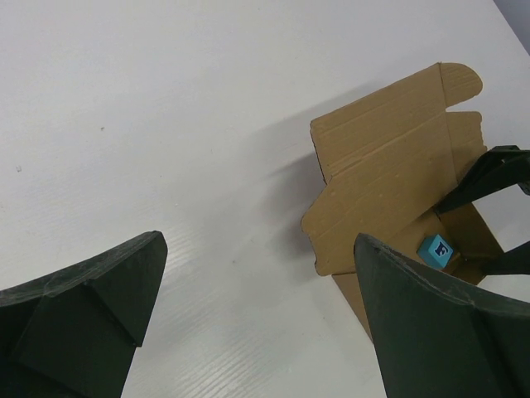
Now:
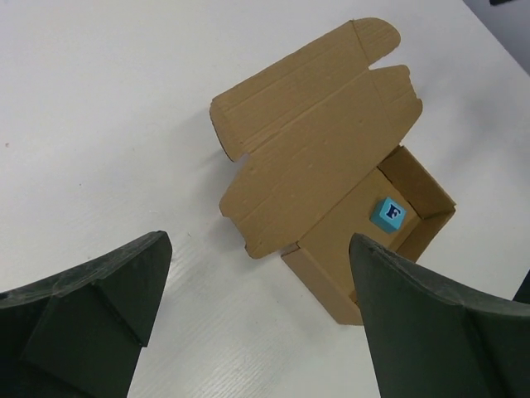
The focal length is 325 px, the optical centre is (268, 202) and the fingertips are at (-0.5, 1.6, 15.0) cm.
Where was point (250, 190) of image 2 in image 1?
[328, 210]
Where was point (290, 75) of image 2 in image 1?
[379, 107]
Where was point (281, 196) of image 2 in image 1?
[352, 220]
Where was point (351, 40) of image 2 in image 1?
[436, 81]
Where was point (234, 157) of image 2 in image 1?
[326, 178]
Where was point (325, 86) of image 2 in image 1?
[406, 122]
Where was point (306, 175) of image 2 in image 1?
[376, 204]
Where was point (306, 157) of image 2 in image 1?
[379, 187]
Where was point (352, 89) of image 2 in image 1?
[428, 129]
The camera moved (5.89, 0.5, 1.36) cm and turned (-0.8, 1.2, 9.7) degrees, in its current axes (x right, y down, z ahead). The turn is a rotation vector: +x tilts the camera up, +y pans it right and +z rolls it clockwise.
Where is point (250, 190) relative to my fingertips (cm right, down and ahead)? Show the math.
Match in image 1: (328, 210)
Lens distortion: small
Corrected for the turn = (328, 210) rotated by (0.8, -1.2, -9.7) degrees = (321, 196)
Shift in x = 321 − 250 = 71 px
Pixels from centre = 321 − 268 = 53 px
Depth = (focal length × move right − pixels from centre × move ahead) / shift = (325 × 5.89 − 53 × 1.36) / 71 = (1914.25 − 72.08) / 71 = 1842.17 / 71 = 25.9 cm
Right of the camera = (x − centre x) × depth / focal length = (250 − 268) × 25.9 / 325 = -1.4 cm
Down from the camera = (y − centre y) × depth / focal length = (190 − 202) × 25.9 / 325 = -1.0 cm
From the fingertips = (right, down, depth) − fingertips = (-1.4, -1.0, 25.9) − (-0.5, 1.6, 15.0) = (-0.9, -2.6, 10.9) cm
Between the fingers? no
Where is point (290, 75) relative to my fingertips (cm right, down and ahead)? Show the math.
Match in image 1: (379, 107)
Lens distortion: small
Corrected for the turn = (379, 107) rotated by (0.8, -1.2, -9.7) degrees = (354, 86)
Shift in x = 354 − 290 = 64 px
Pixels from centre = 354 − 268 = 86 px
Depth = (focal length × move right − pixels from centre × move ahead) / shift = (325 × 5.89 − 86 × 1.36) / 64 = (1914.25 − 116.96) / 64 = 1797.29 / 64 = 28.1 cm
Right of the camera = (x − centre x) × depth / focal length = (290 − 268) × 28.1 / 325 = 1.9 cm
Down from the camera = (y − centre y) × depth / focal length = (75 − 202) × 28.1 / 325 = -11.0 cm
From the fingertips = (right, down, depth) − fingertips = (1.9, -11.0, 28.1) − (-0.5, 1.6, 15.0) = (2.4, -12.6, 13.1) cm
Between the fingers? no
